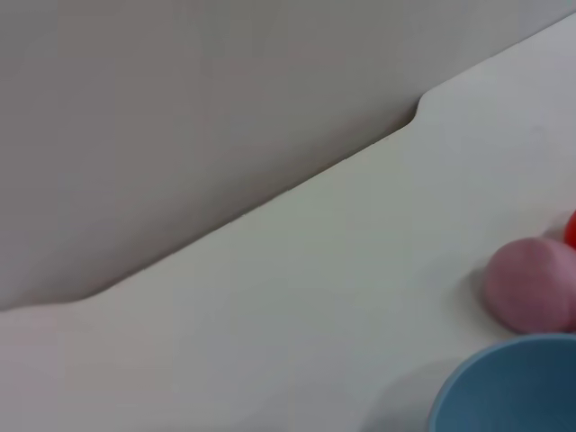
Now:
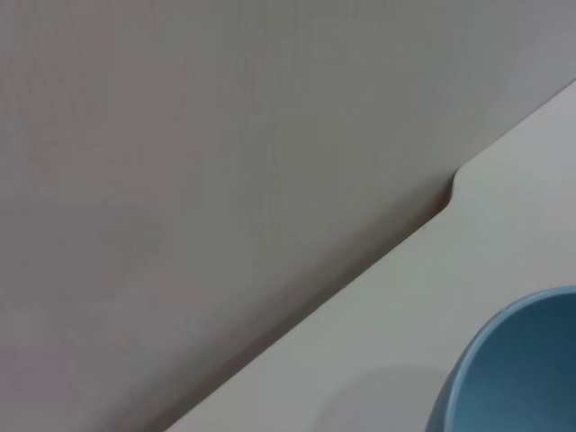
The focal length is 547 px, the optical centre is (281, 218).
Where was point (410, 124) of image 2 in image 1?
[381, 21]
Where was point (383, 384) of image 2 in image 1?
[330, 266]
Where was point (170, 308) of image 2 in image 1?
[121, 163]
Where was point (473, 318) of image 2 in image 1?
[424, 217]
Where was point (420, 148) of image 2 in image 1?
[389, 53]
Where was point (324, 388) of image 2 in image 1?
[271, 266]
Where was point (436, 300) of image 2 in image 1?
[391, 200]
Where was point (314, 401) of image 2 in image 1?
[260, 276]
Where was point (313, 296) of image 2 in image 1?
[271, 196]
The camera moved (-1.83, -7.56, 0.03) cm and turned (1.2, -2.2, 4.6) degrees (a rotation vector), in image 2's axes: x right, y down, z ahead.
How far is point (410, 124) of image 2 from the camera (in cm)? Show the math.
In image 1: (381, 21)
Lens distortion: small
Corrected for the turn = (381, 21) rotated by (-1.2, 2.2, -4.6) degrees = (386, 24)
Shift in y = 24 - 124 = -100 px
Pixels from centre = 24 - 218 = -194 px
Depth = (focal length * move down - pixels from centre * move ahead) / shift = (547 * (-7.56) - (-194) * 0.03) / (-100) = (-4135.32 - (-5.82)) / (-100) = -4129.5 / (-100) = 41.3 cm
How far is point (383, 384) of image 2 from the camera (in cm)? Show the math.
In image 1: (330, 266)
Lens distortion: small
Corrected for the turn = (330, 266) rotated by (-1.2, 2.2, -4.6) degrees = (356, 273)
Shift in y = 273 - 384 = -111 px
Pixels from centre = 273 - 218 = 55 px
Depth = (focal length * move down - pixels from centre * move ahead) / shift = (547 * (-7.56) - 55 * 0.03) / (-111) = (-4135.32 - 1.65) / (-111) = -4136.97 / (-111) = 37.3 cm
